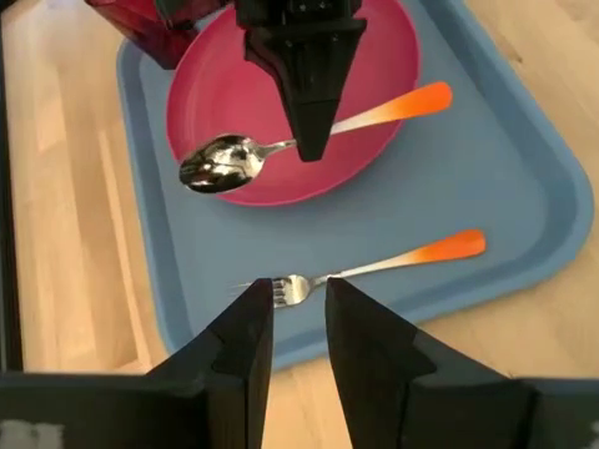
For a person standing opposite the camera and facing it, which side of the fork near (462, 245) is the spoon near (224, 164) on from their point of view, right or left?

right

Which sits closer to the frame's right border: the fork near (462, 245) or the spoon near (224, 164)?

the fork

